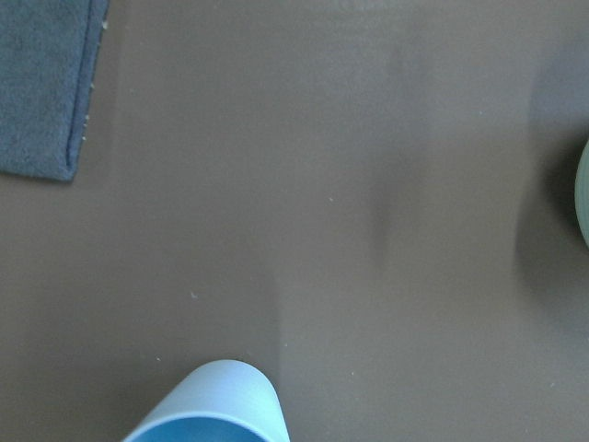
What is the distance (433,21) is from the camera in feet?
0.771

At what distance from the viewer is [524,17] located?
0.776ft

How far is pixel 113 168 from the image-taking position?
23.1 centimetres

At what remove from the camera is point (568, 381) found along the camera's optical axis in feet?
0.799

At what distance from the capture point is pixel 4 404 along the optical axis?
0.232 metres

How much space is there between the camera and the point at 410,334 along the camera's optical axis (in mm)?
239

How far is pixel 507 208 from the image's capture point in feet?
0.784

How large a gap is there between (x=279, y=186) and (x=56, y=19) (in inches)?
5.60

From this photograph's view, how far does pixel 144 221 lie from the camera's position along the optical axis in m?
0.232

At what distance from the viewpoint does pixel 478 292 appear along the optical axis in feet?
0.788

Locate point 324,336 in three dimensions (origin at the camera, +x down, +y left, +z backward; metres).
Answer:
(0.065, -0.016, -0.238)

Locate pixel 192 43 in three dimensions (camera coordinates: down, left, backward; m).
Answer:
(-0.095, 0.056, -0.231)

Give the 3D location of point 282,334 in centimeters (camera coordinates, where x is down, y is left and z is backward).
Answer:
(6.4, 0.7, -23.7)

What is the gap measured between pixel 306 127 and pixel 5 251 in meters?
0.177

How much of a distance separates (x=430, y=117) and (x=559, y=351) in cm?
15.3

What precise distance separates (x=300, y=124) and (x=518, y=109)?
12.2 centimetres

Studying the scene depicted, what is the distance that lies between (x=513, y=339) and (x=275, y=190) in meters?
0.159

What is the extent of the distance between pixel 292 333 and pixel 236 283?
0.138 feet
